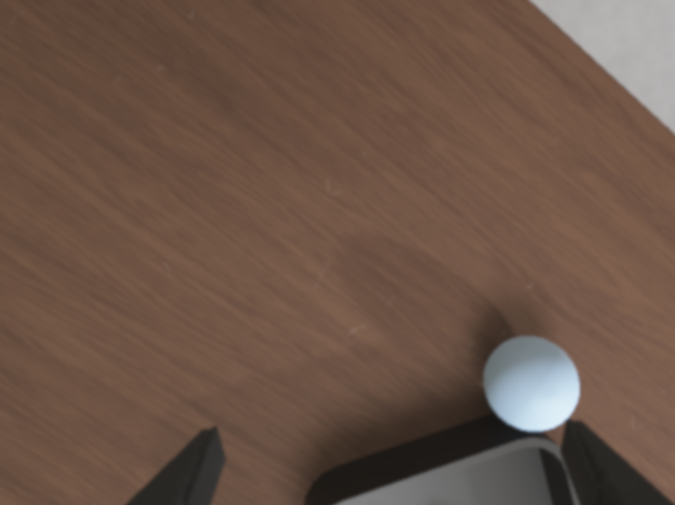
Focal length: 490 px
Prompt: Find the distance between the spot at pixel (598, 421) and the camera. Report lengths in inches. Digits only.
Response: 13.1

Prompt: How much greater is the camera distance to the spot at pixel (448, 384) than to the ball located at (531, 384) (inches)? Digits only.
Response: 2.1

Prompt: For this image, determine the depth of the spot at pixel (132, 238). Report lengths in inches. Digits only.
Response: 12.0

Prompt: what is distance of the spot at pixel (490, 341) to the camera
Report lengths in inches. Digits only.
Response: 12.7

Prompt: How far is the spot at pixel (561, 91) from me, looking through this camera (inches)? Digits only.
Response: 12.4

Prompt: Let me know the depth of the spot at pixel (336, 96). Report lengths in inches. Digits only.
Response: 12.0

Prompt: How far from the camera would you say the spot at pixel (393, 473) is (inches)? Digits only.
Response: 11.5

Prompt: distance the ball located at (531, 384) and the spot at pixel (448, 384)
Report lengths in inches. Digits only.
Response: 2.6

